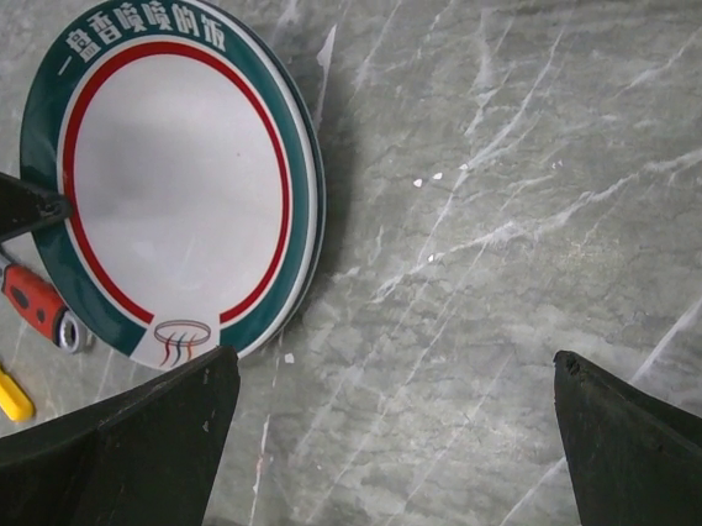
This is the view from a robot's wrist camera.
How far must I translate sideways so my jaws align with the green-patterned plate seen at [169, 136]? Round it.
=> left 0.14 m
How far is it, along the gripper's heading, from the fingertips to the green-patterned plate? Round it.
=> 0.19 m
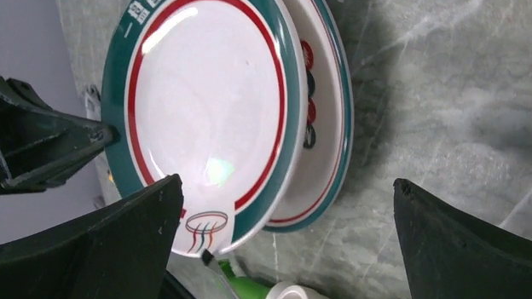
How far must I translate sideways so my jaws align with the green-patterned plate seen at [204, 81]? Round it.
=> left 0.06 m
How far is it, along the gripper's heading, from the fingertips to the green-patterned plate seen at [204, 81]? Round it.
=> 0.11 m
